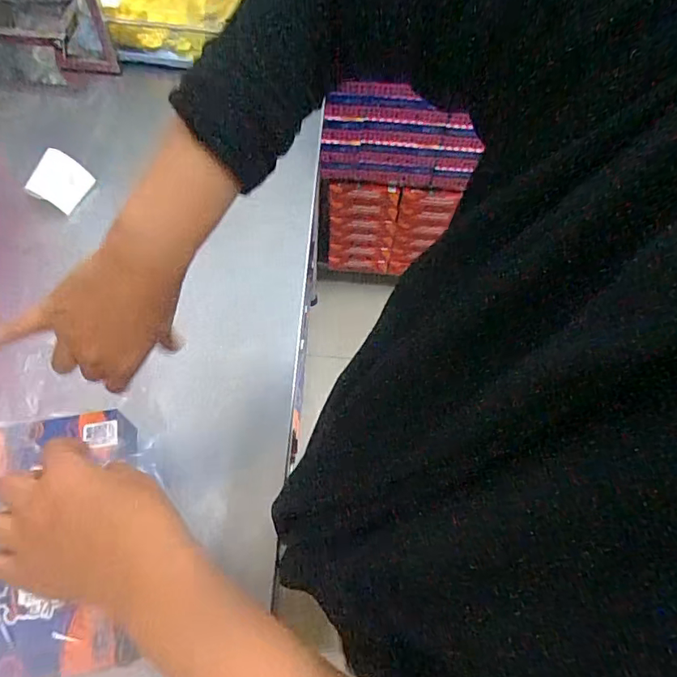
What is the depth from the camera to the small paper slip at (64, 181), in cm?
61.7
